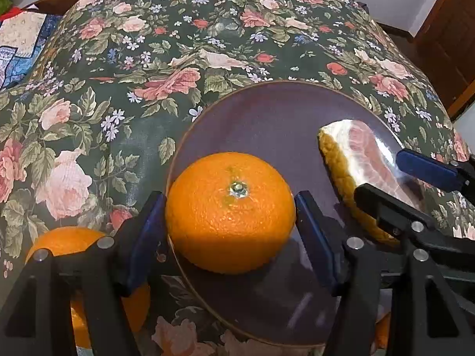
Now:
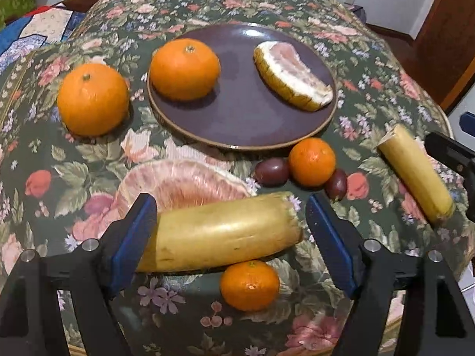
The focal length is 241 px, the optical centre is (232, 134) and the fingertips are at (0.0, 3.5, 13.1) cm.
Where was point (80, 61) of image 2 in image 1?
[40, 161]
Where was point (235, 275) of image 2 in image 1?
out of view
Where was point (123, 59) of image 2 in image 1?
[109, 162]
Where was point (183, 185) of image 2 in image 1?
out of view
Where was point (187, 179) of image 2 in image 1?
out of view
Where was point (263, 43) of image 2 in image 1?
[333, 126]
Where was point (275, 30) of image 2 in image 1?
[336, 89]
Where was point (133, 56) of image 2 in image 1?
[126, 156]
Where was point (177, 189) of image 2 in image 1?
out of view
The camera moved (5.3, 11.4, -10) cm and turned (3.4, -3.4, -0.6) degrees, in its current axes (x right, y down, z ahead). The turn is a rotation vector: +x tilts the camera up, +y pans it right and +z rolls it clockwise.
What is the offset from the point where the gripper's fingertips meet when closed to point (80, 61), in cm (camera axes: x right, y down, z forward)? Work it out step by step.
In image 1: (40, 161)
Lens distortion: too large to triangulate
Estimated depth ~ 23.9 cm
Right of the camera ~ -18.4 cm
Down from the camera ~ -8.8 cm
From the fingertips = (right, down, depth) - fingertips = (-18.4, -8.8, 23.9) - (0.0, 3.5, 13.1) = (-18.4, -12.3, 10.8) cm
Between the fingers? no
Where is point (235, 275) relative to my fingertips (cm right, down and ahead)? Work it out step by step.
In image 1: out of view, so can't triangulate
Estimated depth ~ 11.2 cm
Right of the camera ~ 0.2 cm
Down from the camera ~ 7.5 cm
From the fingertips = (right, down, depth) - fingertips = (0.2, 7.5, 11.2) - (0.0, 3.5, 13.1) = (0.2, 4.0, -1.9) cm
Between the fingers? no
